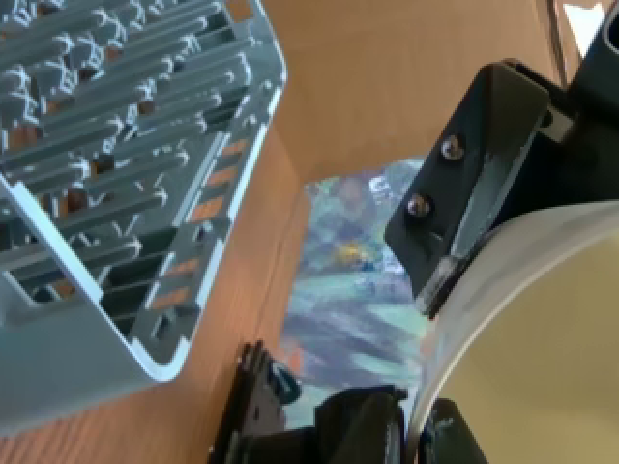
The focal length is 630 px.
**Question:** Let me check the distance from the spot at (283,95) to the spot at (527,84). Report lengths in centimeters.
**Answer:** 75.6 cm

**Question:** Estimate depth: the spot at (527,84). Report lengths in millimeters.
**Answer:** 165 mm

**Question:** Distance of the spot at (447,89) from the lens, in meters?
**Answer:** 0.849 m

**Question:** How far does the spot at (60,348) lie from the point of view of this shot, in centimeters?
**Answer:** 33.0 cm

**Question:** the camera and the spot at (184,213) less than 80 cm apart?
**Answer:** Yes

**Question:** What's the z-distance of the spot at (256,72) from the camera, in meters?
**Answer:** 0.627 m

